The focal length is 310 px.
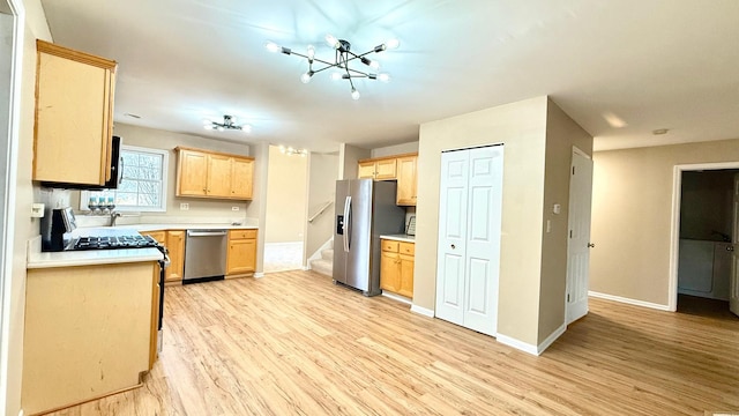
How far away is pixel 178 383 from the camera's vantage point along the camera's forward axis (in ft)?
7.22

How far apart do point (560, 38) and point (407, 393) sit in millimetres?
2552

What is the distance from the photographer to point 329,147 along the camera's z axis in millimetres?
5891

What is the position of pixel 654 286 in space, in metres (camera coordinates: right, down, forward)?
(4.12, 1.13, 4.50)

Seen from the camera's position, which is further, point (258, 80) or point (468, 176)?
point (468, 176)

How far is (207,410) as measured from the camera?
6.29 feet

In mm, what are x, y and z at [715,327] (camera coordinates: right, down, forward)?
(4202, 1452, 3770)

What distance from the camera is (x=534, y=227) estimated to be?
116 inches

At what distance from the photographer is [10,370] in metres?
1.54

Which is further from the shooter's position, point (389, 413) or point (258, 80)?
point (258, 80)

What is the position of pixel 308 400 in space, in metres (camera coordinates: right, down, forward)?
(-0.40, 1.27, 2.05)

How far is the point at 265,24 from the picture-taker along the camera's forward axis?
1947 mm

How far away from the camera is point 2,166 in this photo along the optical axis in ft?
4.58

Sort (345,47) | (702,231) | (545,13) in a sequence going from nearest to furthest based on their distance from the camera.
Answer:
(545,13), (345,47), (702,231)

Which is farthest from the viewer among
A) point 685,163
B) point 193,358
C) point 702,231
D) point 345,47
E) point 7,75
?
point 702,231

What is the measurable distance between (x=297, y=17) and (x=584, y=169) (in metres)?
3.73

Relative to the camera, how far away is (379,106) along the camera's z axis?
3.40 m

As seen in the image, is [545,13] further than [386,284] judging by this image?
No

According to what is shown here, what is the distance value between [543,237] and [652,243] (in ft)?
9.79

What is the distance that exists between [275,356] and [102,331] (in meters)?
1.21

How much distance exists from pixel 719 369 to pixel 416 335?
263 centimetres

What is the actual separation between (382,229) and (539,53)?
3.14 meters

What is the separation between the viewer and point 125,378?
210cm
